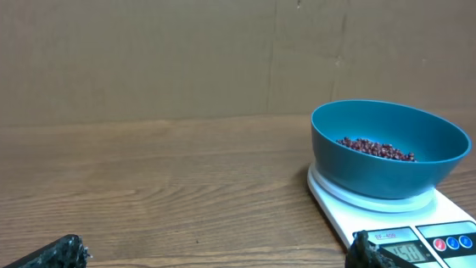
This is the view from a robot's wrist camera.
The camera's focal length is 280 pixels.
Q: To grab the bright blue bowl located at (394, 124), do I steer left or right?
A: right
Q: Give the distance from the end effector fingertips to the white scale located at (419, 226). Measure in inches. Digits only.
A: 11.6
